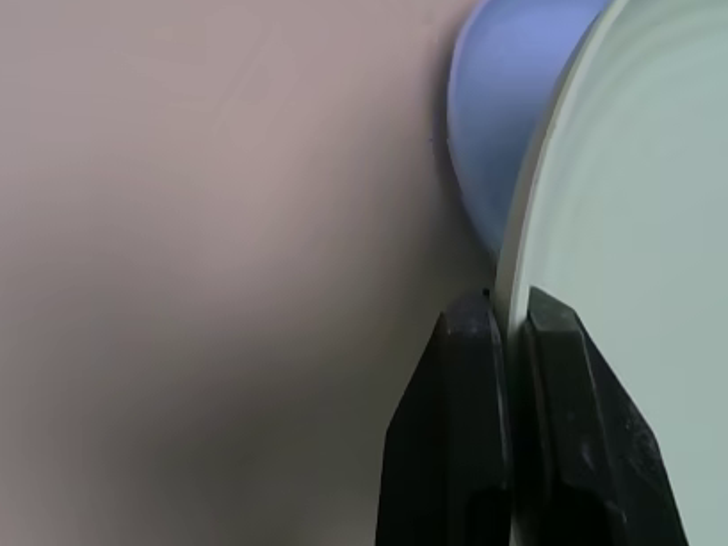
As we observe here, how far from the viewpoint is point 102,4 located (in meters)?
0.238

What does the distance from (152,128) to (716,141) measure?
0.550 feet

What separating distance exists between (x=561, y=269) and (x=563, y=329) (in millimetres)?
38

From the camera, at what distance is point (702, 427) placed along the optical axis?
0.148 m

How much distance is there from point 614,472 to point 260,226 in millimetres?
168

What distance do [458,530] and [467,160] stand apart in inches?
7.72

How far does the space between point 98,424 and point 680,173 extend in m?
0.159

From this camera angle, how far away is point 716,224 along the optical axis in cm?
15.1

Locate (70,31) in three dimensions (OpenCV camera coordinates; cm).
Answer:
(-9.5, -7.9, 23.1)

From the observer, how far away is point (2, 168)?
209 mm

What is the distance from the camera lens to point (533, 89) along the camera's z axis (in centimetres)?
28.3

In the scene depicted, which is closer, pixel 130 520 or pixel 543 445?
pixel 543 445

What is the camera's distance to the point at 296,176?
23.8 centimetres

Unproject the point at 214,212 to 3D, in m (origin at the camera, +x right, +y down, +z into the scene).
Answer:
(-0.046, -0.019, 0.224)

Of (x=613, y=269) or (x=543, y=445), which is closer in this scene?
(x=543, y=445)

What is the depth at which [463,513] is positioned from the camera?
71 mm

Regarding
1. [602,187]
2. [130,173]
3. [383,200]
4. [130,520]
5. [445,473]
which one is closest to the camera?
[445,473]

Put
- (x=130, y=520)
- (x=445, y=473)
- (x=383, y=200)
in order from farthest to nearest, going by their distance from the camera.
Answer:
(x=383, y=200) > (x=130, y=520) > (x=445, y=473)

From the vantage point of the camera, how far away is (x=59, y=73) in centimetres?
22.5

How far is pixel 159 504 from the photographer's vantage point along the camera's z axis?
19.1 cm

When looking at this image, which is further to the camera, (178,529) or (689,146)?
(178,529)

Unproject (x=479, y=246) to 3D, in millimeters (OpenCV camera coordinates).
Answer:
(43, -10, 252)
